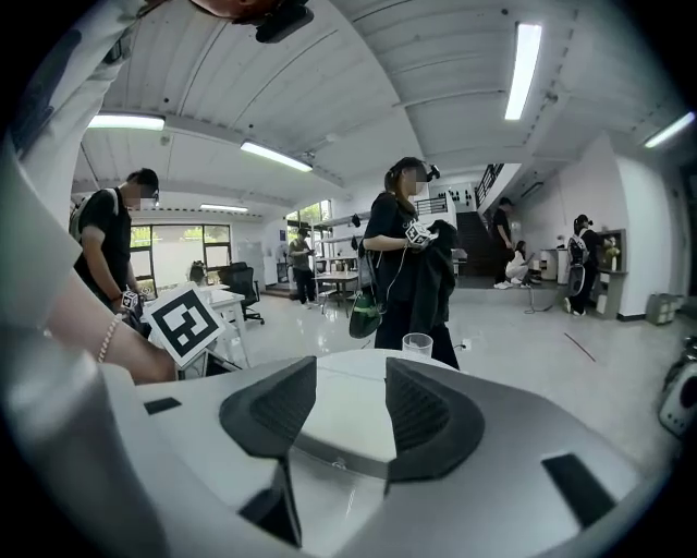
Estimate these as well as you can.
Pixel column 302, row 274 and pixel column 428, row 249: which one is nearer to the camera?
pixel column 428, row 249

Say the depth of pixel column 234, row 266.
about 8.9 feet

What's the depth of pixel column 494, row 319 in this frame?
about 6.2 feet

What depth does the camera see pixel column 317, row 162 at?
about 9.4 feet

How far do you reckon pixel column 317, row 162 is from pixel column 302, row 274?
about 7.6 feet

Identify the one closer to the camera: pixel column 398, row 213 or pixel column 472, row 164.
pixel column 398, row 213

